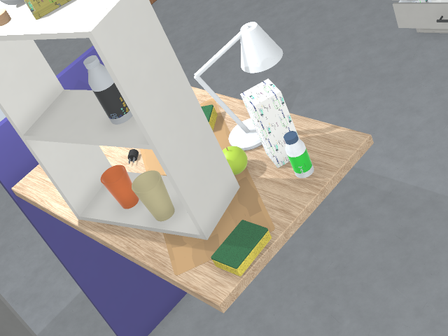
[request] Range to the box at (269, 119)?
[A] 0.23 meters
[B] 0.85 meters
[C] 1.64 meters
[D] 0.44 meters
[reply] [C] 1.64 meters
[request] Depth of the point at (65, 197) from the viewer?
[A] 1.79 meters
[B] 1.13 meters
[reply] [A] 1.79 meters
[request] Range to the cup at (154, 194)?
[A] 3.11 meters
[B] 1.64 meters
[reply] [B] 1.64 meters
